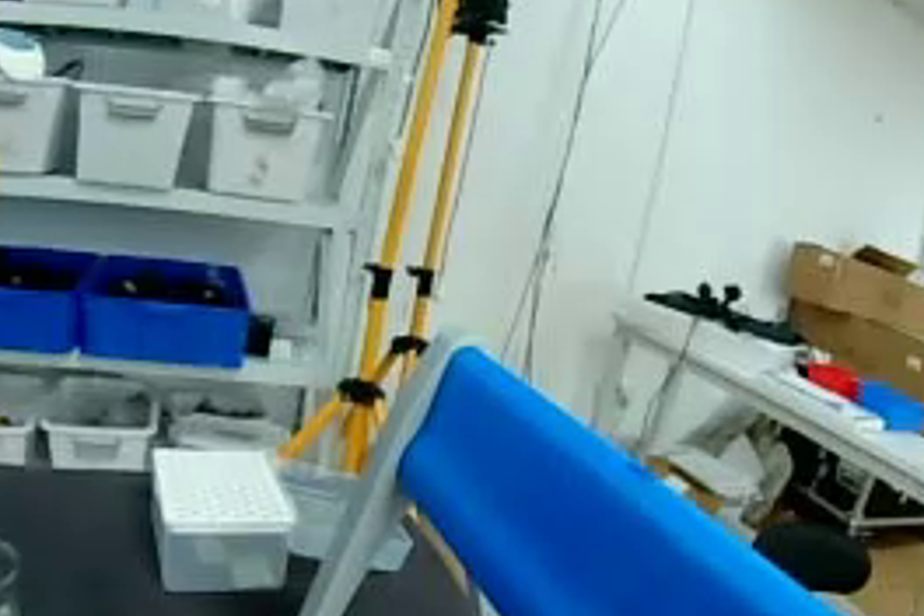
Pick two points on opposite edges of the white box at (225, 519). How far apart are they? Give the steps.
Actual size ≈ 10.9 cm
Edges: (155, 519), (295, 519)
Size in the image = 295 - 155 = 140 px
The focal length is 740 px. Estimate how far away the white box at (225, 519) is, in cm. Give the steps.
Depth = focal length × actual size / size in the image = 740 × 10.9 / 140 = 57.6 cm
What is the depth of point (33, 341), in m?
1.58
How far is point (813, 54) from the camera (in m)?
2.76
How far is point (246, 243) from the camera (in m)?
2.25
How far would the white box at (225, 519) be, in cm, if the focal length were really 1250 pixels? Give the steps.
Depth = focal length × actual size / size in the image = 1250 × 10.9 / 140 = 97.3 cm
